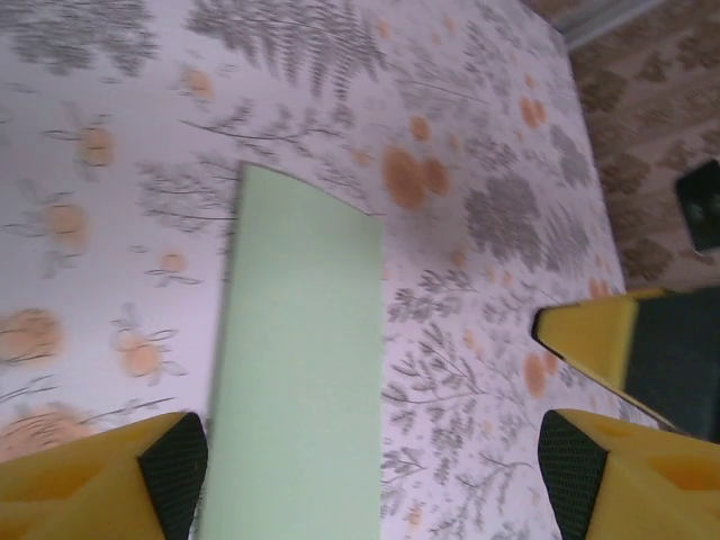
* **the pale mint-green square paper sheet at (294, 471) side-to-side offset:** 3.6 cm to the left.
